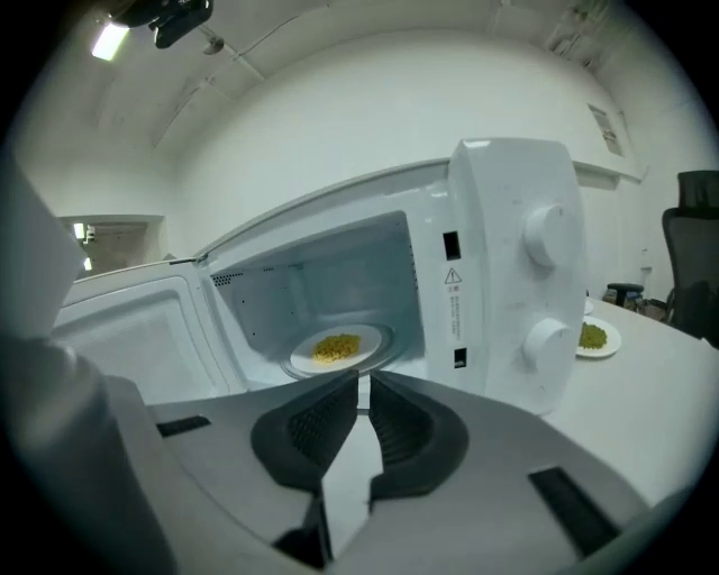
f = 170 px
When the surface at 291,211 and the surface at 438,201 are compared by camera distance, the farther is the surface at 291,211.
The 3D distance between the surface at 314,230 and the surface at 438,201 comes to 5 inches.
The estimated depth of the surface at 314,230 from the camera is 7 inches.
